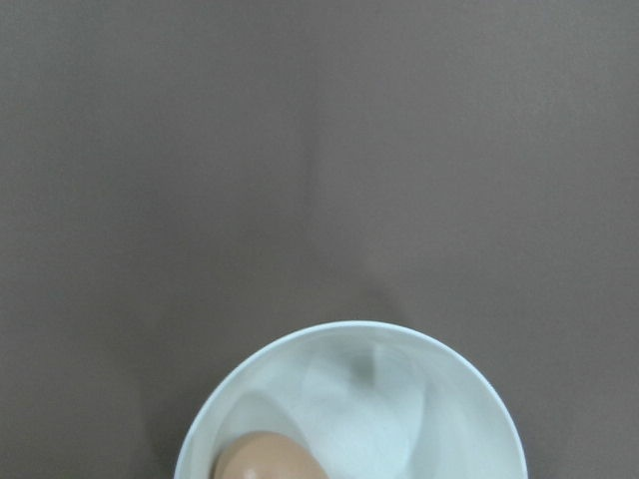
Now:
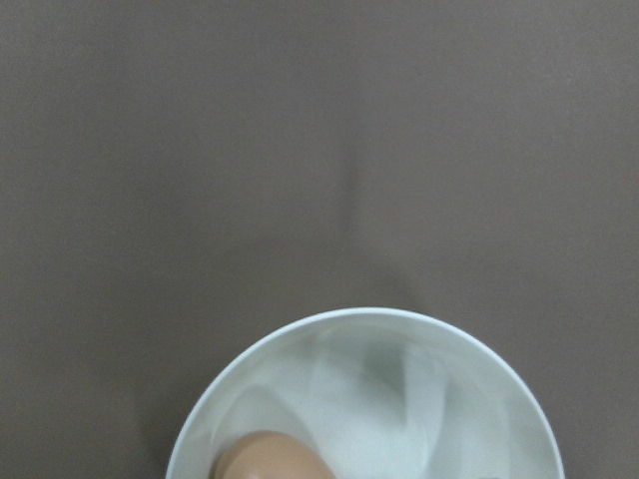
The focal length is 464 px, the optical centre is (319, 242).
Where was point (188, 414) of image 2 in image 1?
[189, 417]
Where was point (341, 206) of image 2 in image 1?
[332, 225]
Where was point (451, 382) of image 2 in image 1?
[430, 387]
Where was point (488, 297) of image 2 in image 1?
[464, 309]
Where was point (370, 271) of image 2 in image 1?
[358, 285]
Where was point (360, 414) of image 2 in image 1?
[348, 416]
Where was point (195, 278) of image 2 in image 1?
[196, 292]
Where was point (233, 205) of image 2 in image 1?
[232, 223]
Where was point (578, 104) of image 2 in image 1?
[547, 133]
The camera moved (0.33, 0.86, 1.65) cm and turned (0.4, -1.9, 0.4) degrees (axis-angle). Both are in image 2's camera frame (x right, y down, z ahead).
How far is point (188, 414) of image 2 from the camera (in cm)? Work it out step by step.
In image 1: (189, 417)
Lens distortion: small
Without the rotation = (189, 417) rotated by (-0.4, 1.9, -0.4) degrees = (206, 420)
Shift in x = 206 - 188 = 18 px
Pixels from centre = 206 - 319 = -113 px
Depth = (focal length · move right - pixels from centre · move ahead) / shift = (464 · 0.33 - (-113) · 1.65) / 18 = (153.12 - (-186.45)) / 18 = 339.57 / 18 = 18.9 cm
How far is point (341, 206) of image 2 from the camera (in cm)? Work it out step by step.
In image 1: (332, 225)
Lens distortion: small
Without the rotation = (332, 225) rotated by (-0.4, 1.9, -0.4) degrees = (347, 228)
Shift in y = 228 - 206 = 22 px
Pixels from centre = 228 - 242 = -14 px
Depth = (focal length · move down - pixels from centre · move ahead) / shift = (464 · 0.86 - (-14) · 1.65) / 22 = (399.04 - (-23.1)) / 22 = 422.14 / 22 = 19.2 cm
